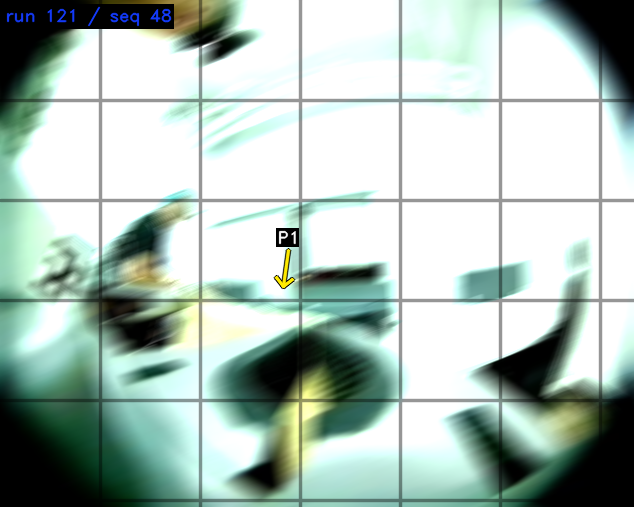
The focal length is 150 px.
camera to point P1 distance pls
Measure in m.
about 1.388 metres
